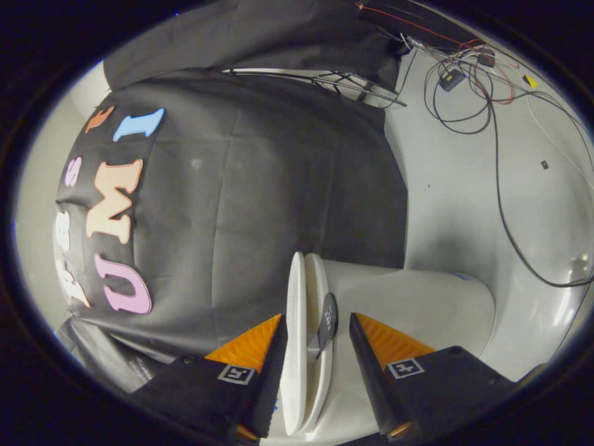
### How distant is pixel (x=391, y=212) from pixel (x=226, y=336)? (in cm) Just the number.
74.8

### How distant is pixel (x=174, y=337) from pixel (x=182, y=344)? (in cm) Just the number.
5.2

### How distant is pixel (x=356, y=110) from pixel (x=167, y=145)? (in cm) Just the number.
75.2

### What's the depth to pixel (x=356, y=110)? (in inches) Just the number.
26.4

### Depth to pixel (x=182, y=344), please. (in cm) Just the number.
57.1

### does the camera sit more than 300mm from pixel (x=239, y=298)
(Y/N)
Y

